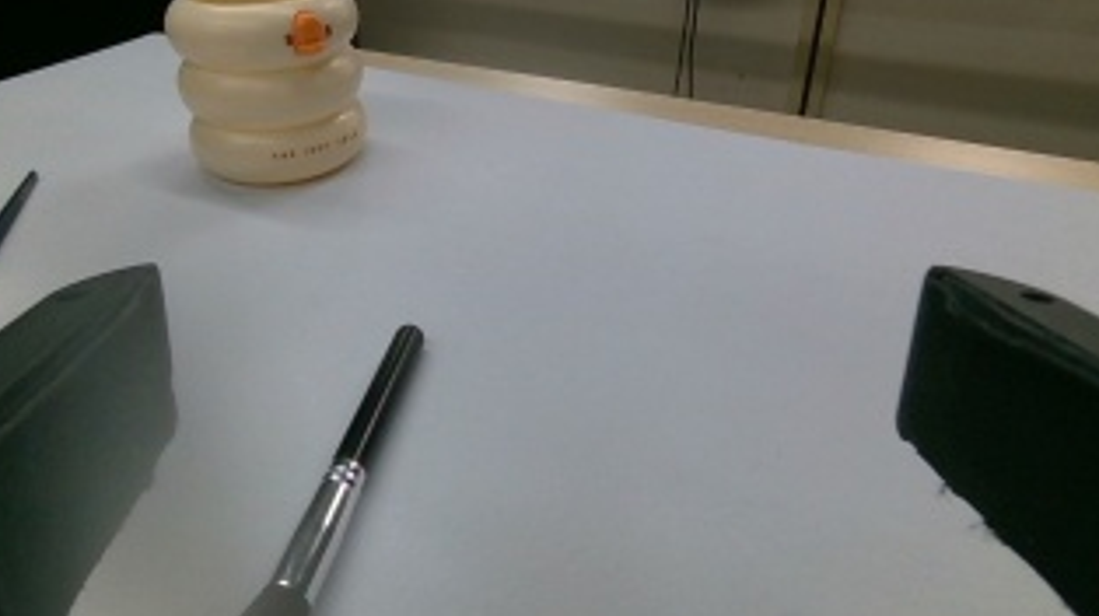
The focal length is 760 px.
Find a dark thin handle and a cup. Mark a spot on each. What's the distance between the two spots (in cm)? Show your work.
Dark thin handle: at (365, 428), depth ≈ 24.4 cm
Cup: at (260, 26), depth ≈ 37.4 cm
Offset in the image plane ≈ 18.0 cm
Depth offset = 37.4 - 24.4 = 13.0 cm
Straight-line distance = √(offset in the image plane² + depth offset²) = √(18.0² + 13.0²) = 22.2 cm
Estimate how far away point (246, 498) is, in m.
0.231
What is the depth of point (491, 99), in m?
0.533
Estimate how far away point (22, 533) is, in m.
0.061
